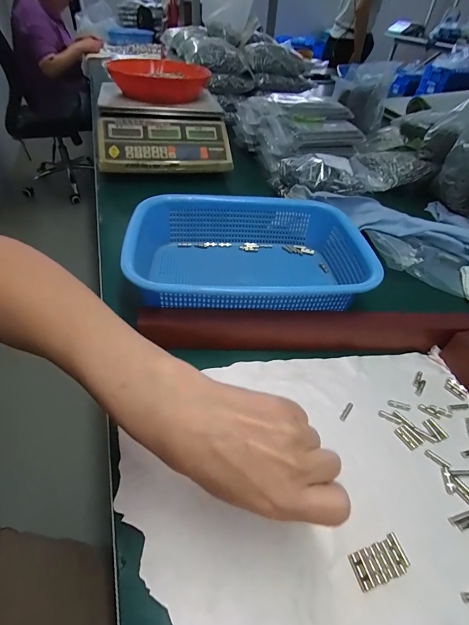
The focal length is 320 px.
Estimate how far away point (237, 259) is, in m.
0.378
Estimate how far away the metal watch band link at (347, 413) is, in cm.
30.6
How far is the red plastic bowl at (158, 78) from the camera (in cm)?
72.0
